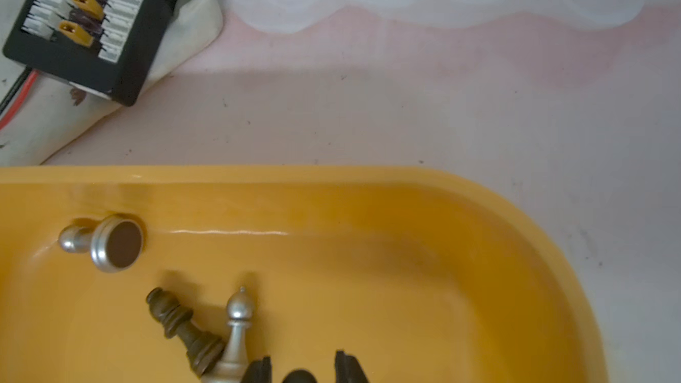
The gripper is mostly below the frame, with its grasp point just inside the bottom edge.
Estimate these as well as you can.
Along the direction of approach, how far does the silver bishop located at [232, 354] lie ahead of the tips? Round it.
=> 4 centimeters
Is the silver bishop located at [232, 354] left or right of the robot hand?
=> left
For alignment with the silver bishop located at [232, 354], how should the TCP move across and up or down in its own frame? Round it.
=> left 3 centimeters; down 4 centimeters
